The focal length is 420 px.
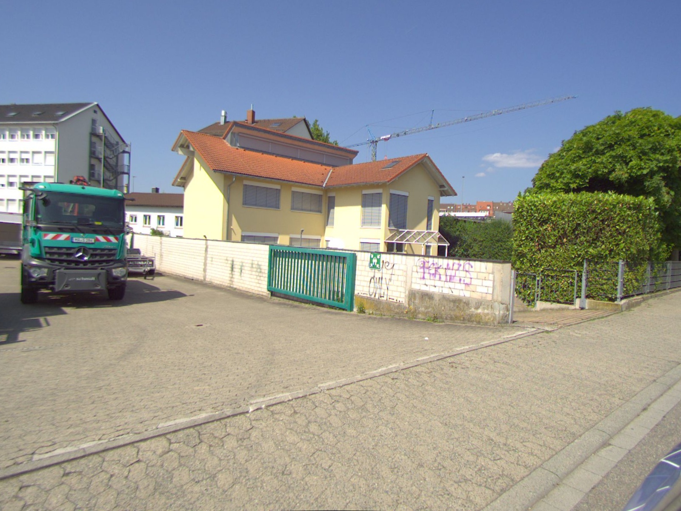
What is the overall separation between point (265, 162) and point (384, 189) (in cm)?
885

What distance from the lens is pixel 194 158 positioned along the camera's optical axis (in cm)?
2981

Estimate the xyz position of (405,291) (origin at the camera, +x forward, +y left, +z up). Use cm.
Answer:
(987, -151, -81)

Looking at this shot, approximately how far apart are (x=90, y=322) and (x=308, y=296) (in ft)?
18.5

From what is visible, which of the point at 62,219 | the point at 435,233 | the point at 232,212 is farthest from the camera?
the point at 435,233

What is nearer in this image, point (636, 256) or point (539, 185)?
point (636, 256)

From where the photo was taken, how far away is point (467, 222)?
112 ft

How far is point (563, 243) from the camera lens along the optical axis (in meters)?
11.3

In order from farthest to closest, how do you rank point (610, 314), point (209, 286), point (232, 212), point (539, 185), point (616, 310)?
point (232, 212), point (209, 286), point (539, 185), point (616, 310), point (610, 314)

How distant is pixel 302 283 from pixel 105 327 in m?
5.86

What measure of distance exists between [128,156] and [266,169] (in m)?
46.5

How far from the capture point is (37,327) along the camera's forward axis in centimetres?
799

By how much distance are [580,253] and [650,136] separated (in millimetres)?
3942

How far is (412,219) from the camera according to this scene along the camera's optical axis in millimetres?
29100

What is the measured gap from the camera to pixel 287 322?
9.14 metres

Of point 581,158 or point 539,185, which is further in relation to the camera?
point 539,185

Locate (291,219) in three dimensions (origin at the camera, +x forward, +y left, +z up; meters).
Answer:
(29.85, 3.49, 2.44)

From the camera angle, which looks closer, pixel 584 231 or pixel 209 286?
pixel 584 231

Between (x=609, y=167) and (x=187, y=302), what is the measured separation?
1275 centimetres

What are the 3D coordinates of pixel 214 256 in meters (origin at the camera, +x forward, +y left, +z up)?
(17.90, 5.37, -0.04)

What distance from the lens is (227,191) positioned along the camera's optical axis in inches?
1044

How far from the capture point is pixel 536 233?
11763 millimetres

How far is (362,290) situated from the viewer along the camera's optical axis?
35.9ft
